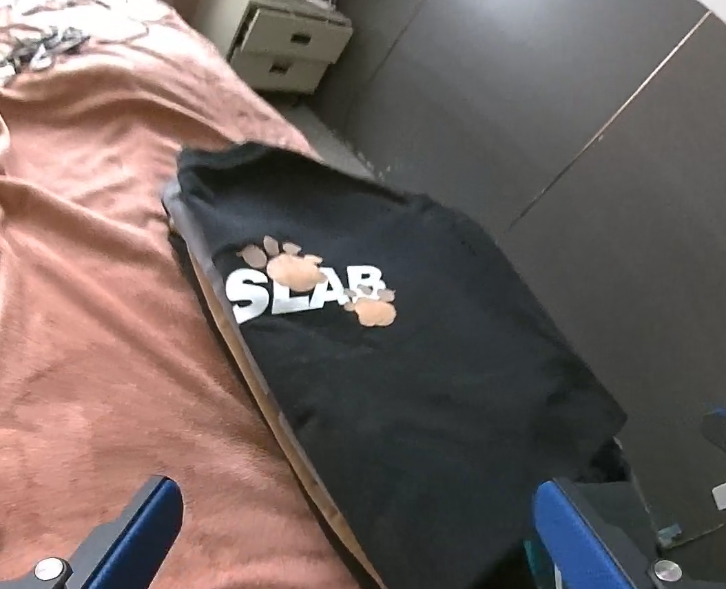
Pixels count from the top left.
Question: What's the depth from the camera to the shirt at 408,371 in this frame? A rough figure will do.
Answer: roughly 26 centimeters

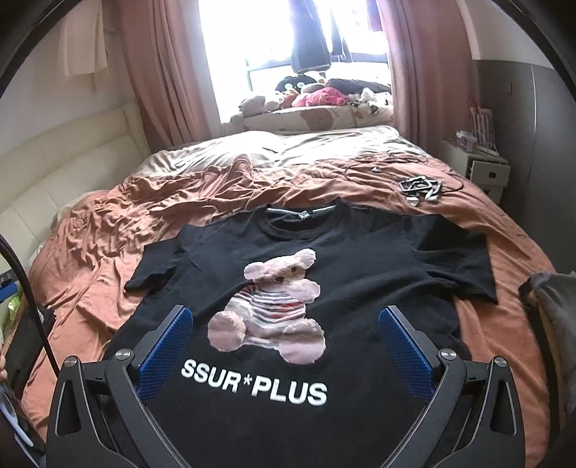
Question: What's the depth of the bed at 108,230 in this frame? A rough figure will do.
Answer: roughly 58 centimeters

